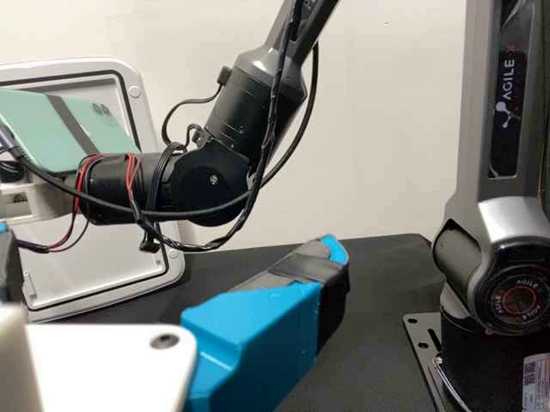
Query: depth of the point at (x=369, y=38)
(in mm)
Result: 652 mm
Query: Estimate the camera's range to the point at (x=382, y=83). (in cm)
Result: 67.2 cm
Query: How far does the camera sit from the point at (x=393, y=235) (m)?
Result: 0.733 m
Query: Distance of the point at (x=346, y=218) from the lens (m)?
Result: 0.742 m
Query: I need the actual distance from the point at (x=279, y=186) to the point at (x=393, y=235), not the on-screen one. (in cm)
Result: 23.5 cm
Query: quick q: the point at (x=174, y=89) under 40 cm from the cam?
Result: No
